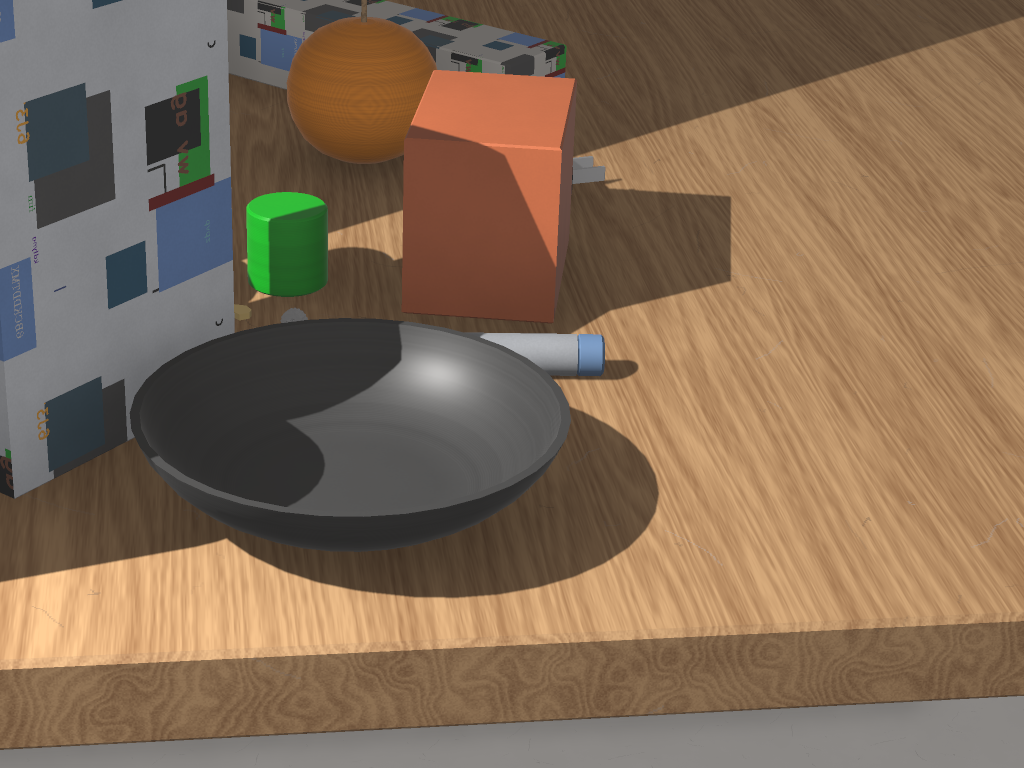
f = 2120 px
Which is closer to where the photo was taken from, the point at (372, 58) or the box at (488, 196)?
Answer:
box at (488, 196)
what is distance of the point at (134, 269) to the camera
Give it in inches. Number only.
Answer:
26.7
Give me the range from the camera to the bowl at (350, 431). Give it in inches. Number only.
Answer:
27.7
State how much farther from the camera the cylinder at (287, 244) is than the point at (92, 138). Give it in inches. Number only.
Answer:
6.1
